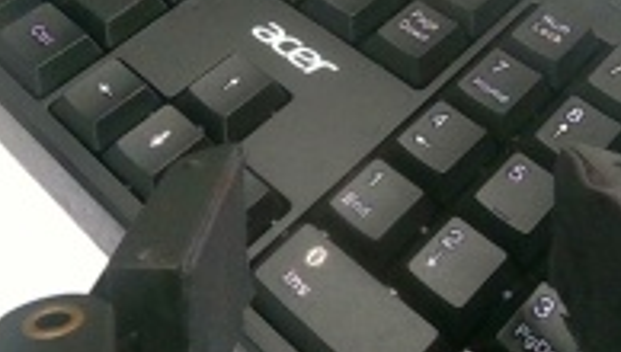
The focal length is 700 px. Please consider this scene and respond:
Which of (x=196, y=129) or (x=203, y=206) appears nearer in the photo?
(x=203, y=206)

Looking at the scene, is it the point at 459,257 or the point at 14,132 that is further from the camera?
the point at 14,132

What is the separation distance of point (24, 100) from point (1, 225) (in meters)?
0.028

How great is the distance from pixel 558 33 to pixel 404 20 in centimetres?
3.3

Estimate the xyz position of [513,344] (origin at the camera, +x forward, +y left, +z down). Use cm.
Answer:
(11.3, -3.3, 2.7)

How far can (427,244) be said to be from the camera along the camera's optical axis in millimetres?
123

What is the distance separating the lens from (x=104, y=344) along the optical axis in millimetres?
64

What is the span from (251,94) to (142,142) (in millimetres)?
24

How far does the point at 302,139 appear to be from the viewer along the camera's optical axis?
142mm

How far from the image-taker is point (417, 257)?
0.122 meters

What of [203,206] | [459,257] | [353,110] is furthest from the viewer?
[353,110]

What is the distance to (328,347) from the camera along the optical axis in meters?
0.115

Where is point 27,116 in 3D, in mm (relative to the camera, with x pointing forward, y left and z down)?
(152, 61, -13)

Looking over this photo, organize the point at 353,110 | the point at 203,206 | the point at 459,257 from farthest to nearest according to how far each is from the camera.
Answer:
the point at 353,110 > the point at 459,257 > the point at 203,206

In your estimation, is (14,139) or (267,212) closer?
(267,212)

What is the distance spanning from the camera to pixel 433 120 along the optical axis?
137 mm

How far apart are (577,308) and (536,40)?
0.076 m

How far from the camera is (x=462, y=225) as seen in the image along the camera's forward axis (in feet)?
0.408

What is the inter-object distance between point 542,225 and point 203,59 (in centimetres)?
8.1

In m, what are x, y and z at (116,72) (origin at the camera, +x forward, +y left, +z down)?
(0.151, 0.041, -0.023)

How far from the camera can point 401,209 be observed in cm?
12.7

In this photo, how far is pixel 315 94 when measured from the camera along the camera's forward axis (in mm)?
148

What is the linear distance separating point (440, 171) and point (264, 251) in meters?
0.036
